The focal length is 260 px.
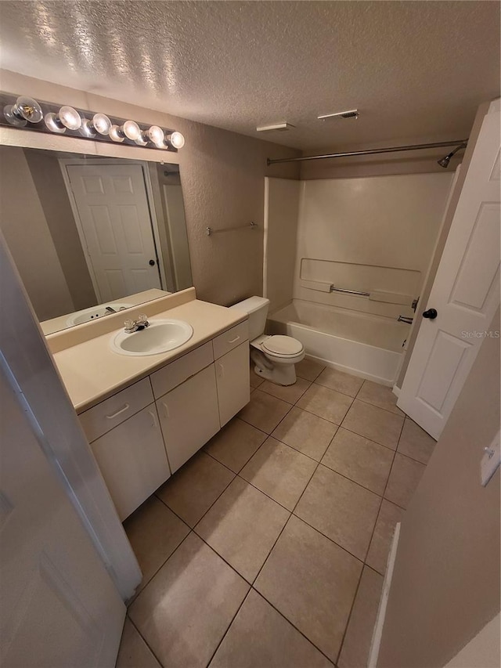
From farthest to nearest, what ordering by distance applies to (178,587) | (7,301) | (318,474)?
(318,474)
(178,587)
(7,301)

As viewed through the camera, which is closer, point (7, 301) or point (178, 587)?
point (7, 301)

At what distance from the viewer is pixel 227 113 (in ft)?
5.03

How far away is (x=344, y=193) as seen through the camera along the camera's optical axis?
8.60 feet

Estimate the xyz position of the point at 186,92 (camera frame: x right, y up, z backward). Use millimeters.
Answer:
(-303, 1146, -1241)

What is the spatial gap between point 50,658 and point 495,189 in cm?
238

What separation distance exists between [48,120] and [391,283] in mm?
2814

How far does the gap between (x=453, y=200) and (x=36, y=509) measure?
2.37m

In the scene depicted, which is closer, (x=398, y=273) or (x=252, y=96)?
(x=252, y=96)

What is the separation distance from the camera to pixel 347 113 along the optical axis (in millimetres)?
1489

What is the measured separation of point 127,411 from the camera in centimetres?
116

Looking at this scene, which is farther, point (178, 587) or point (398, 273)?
point (398, 273)

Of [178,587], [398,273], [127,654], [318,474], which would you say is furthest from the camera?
[398,273]

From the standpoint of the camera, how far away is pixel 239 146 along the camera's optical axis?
2.04 metres

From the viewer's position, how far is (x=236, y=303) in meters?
2.43

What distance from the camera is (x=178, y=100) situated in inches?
53.1

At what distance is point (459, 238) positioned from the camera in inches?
59.2

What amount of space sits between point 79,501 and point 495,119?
7.89ft

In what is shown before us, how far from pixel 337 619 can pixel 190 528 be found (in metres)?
0.75

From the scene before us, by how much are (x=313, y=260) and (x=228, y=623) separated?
9.67 feet

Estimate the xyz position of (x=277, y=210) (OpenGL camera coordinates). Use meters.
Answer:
(0.27, 1.22, -2.58)

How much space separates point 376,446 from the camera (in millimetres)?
1805

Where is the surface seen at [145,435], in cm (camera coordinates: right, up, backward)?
(-51, -49, -127)
